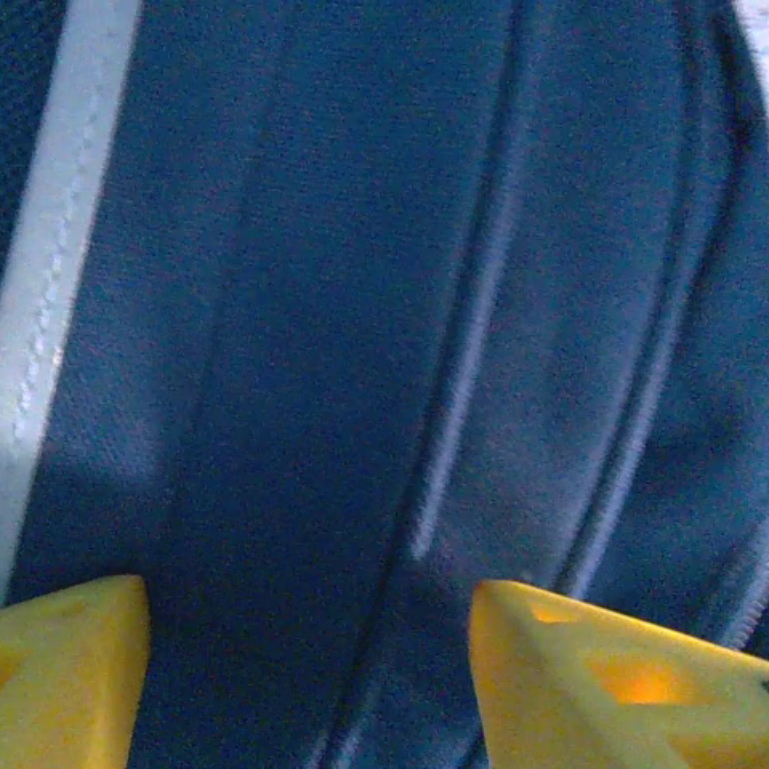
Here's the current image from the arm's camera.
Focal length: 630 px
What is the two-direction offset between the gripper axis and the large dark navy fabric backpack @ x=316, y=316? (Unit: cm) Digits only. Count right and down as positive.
(0.1, -4.0)

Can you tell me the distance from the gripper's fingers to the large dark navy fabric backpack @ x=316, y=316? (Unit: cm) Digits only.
4.4

